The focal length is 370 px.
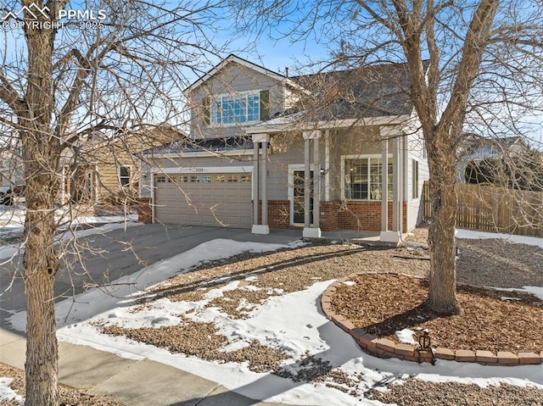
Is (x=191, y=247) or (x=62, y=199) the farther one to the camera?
(x=191, y=247)

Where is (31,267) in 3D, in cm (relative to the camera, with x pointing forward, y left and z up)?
(297, 192, -52)

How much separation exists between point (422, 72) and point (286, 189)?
858 cm

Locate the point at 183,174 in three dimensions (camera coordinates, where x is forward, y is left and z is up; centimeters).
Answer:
(1545, 366, 120)

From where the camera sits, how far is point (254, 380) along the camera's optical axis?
3721 millimetres

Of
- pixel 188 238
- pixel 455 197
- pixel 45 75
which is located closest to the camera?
pixel 45 75

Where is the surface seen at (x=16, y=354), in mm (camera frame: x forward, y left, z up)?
(4500, 3098, -1845)

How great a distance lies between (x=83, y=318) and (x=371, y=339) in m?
4.16

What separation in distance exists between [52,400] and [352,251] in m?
7.67

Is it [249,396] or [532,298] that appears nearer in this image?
[249,396]

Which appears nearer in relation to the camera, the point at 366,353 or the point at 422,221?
the point at 366,353

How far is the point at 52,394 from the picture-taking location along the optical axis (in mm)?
3074

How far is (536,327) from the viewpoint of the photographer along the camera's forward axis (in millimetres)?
4504

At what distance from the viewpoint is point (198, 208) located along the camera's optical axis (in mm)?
14414

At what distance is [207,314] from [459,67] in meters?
4.86

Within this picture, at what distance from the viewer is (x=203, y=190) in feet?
49.1

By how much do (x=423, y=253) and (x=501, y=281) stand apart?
225cm

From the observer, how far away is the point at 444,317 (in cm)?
482

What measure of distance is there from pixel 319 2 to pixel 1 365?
21.2 ft

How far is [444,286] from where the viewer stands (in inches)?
197

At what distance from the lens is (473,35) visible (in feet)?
14.3

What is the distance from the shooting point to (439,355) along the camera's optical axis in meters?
3.87

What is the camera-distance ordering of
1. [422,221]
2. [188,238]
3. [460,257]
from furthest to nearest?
[422,221] → [188,238] → [460,257]
